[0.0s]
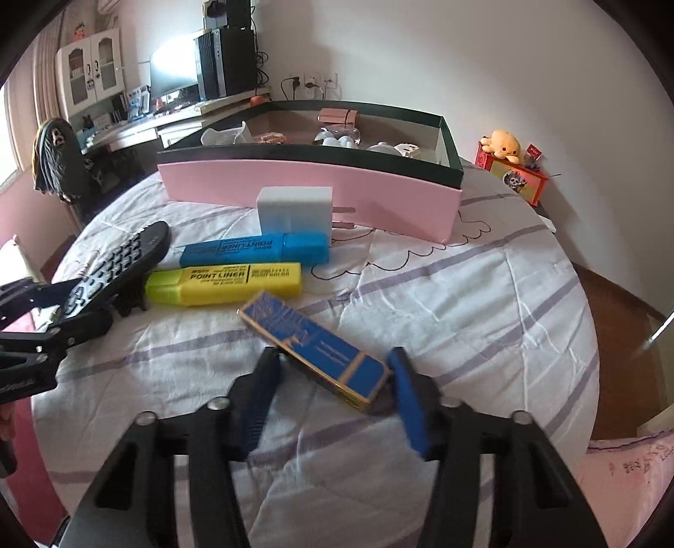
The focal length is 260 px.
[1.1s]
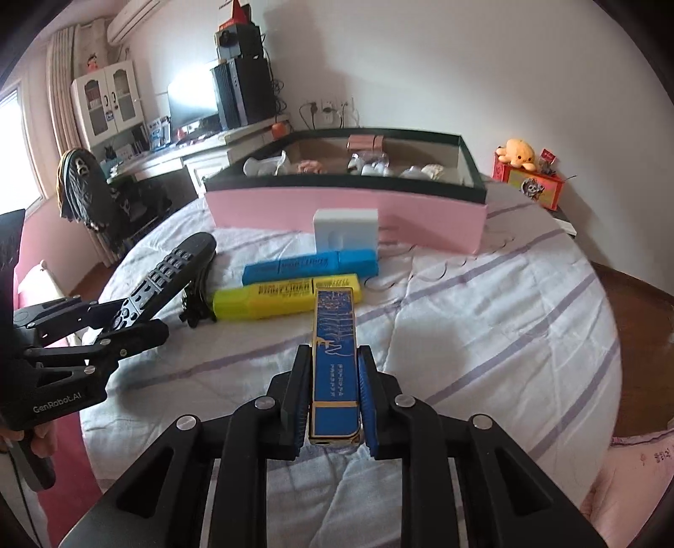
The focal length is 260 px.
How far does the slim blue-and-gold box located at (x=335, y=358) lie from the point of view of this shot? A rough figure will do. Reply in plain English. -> The slim blue-and-gold box located at (x=335, y=358) sits about 10 cm away.
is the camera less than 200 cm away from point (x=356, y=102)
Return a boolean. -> true
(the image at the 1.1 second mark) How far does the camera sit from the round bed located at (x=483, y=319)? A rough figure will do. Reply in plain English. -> Close to 14 cm.
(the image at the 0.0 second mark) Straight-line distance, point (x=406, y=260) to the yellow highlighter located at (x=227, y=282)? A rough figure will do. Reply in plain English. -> About 11 cm, straight-line.
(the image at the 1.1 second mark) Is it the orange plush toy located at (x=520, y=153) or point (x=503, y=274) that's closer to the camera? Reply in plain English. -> Closer: point (x=503, y=274)
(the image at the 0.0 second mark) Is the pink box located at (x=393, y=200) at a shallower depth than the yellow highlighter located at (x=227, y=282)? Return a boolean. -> false
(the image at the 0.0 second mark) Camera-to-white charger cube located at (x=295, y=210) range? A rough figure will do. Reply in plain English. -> It's about 16 cm away.
